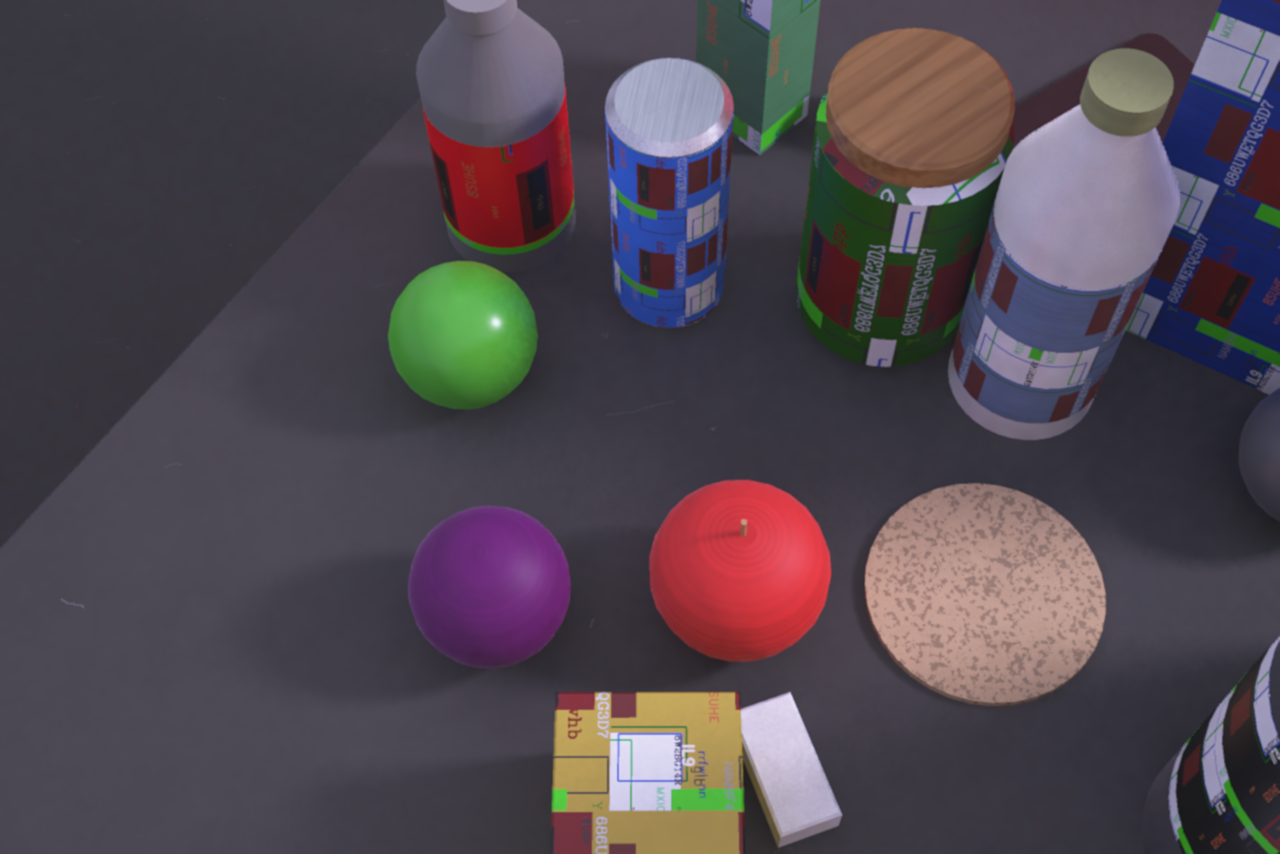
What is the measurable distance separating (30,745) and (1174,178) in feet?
1.685

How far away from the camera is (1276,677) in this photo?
0.494 meters

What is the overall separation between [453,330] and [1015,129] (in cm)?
31.5

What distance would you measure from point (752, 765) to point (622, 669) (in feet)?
0.238

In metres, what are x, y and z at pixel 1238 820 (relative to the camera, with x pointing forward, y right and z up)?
(0.536, 0.202, -0.133)

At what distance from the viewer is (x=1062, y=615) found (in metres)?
0.675

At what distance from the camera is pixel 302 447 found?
2.383 ft

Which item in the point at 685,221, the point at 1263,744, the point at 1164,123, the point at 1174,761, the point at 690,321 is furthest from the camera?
the point at 1164,123

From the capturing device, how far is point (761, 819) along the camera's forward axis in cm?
63.8

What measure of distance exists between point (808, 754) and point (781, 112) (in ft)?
1.080

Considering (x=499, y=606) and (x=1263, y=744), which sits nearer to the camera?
(x=1263, y=744)

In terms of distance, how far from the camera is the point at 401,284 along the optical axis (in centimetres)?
77.0

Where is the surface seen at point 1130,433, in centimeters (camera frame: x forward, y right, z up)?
(72.3, 22.3, -0.3)

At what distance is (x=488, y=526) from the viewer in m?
0.633

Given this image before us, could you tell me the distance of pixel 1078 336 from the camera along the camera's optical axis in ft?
2.123

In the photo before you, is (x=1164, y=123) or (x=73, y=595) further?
(x=1164, y=123)

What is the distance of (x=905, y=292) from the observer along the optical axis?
68.3cm
